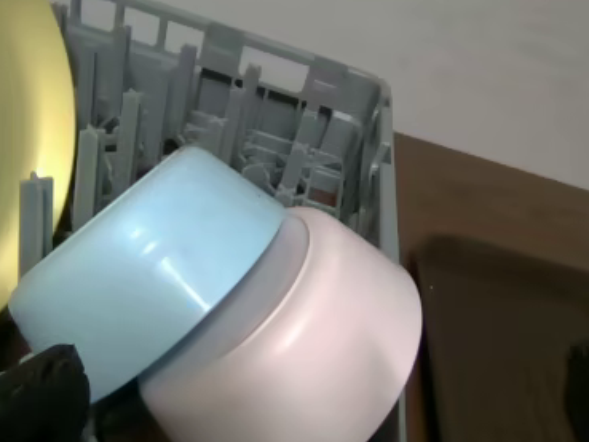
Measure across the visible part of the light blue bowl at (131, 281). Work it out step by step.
Physical size: about 5.2 cm
Opposite edges: (102, 210), (195, 324)
Apparent size = sqrt((195 - 102)^2 + (324 - 210)^2) = 147 px
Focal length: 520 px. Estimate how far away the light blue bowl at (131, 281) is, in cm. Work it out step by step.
Distance = focal length * physical size / apparent size = 520 * 5.2 / 147 = 18.4 cm
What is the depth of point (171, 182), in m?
0.19
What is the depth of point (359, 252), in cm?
20.3
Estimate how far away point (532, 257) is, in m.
0.45
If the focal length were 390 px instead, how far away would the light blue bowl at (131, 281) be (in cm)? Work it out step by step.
Distance = focal length * physical size / apparent size = 390 * 5.2 / 147 = 13.8 cm
